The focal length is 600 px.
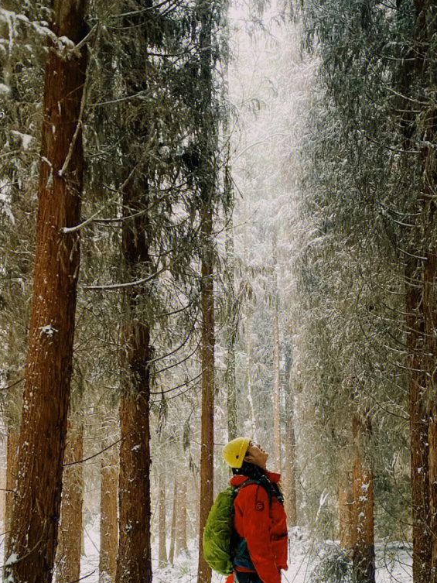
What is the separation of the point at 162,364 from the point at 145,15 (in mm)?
5606

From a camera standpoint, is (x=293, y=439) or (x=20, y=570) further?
(x=293, y=439)

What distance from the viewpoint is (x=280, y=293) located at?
15.5 metres

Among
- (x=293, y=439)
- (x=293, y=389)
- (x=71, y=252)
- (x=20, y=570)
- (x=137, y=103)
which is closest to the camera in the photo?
(x=20, y=570)

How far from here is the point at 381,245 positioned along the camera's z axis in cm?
725

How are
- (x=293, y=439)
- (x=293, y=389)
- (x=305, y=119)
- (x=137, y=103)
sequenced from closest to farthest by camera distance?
(x=137, y=103) → (x=305, y=119) → (x=293, y=389) → (x=293, y=439)

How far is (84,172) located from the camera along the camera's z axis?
573 centimetres

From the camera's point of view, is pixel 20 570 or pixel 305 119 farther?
pixel 305 119

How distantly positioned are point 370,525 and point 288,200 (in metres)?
6.73

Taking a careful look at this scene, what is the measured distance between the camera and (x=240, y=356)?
1536cm

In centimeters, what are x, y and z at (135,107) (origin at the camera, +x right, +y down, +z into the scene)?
(-76, -170, 599)

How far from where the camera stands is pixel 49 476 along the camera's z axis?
4.07 metres

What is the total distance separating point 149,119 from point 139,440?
3.26 meters

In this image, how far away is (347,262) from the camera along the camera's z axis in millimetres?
8020

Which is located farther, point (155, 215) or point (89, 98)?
point (155, 215)

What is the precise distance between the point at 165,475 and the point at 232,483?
13.3 meters

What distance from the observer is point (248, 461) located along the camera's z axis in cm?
525

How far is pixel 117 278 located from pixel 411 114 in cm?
398

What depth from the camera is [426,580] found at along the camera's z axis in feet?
22.2

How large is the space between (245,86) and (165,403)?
5.53 metres

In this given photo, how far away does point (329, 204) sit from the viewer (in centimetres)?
878

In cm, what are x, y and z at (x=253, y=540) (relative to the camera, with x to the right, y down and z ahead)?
(29, 211, 484)

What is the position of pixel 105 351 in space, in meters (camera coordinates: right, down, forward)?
(-1.23, 0.69, 6.66)
